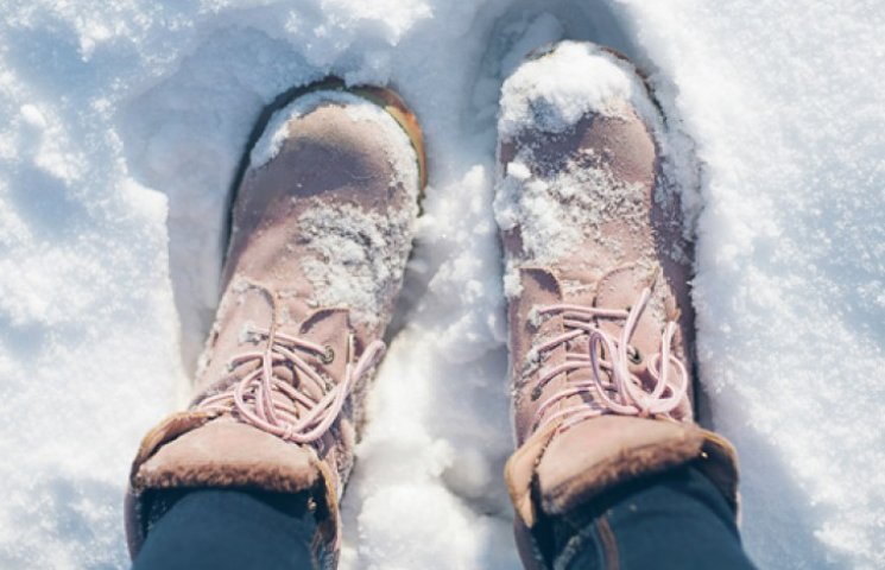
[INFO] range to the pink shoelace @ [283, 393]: 65.4 cm.
